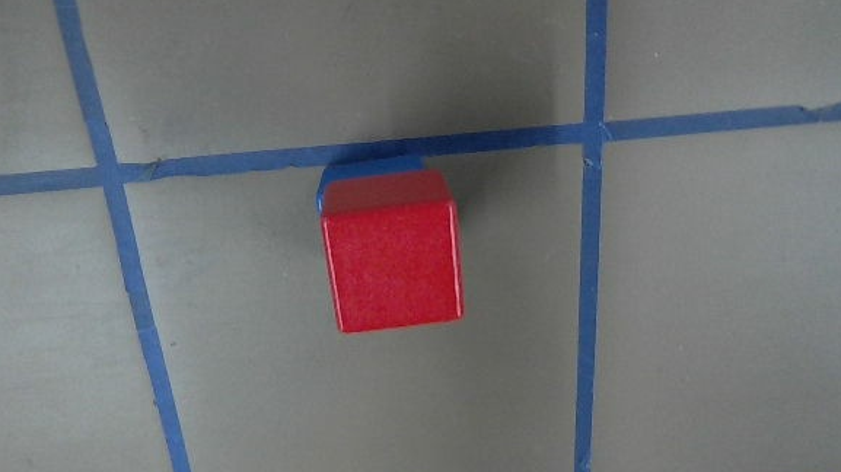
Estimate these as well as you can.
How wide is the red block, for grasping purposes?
4.9 centimetres

